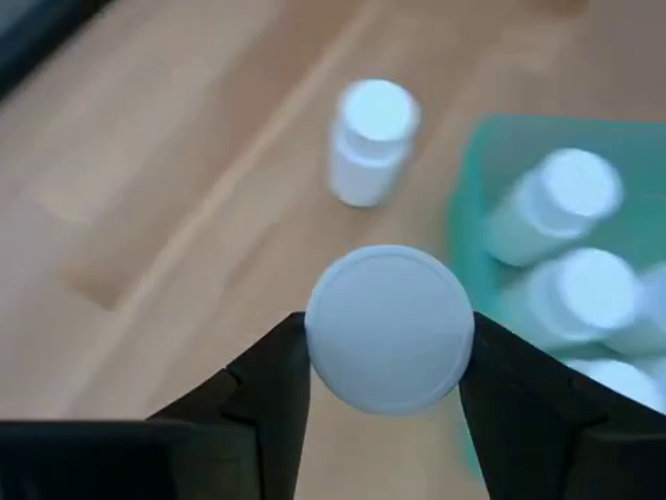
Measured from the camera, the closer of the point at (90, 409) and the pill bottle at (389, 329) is the pill bottle at (389, 329).
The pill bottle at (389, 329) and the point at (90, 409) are 192 millimetres apart.
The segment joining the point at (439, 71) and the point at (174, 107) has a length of 181 millimetres.
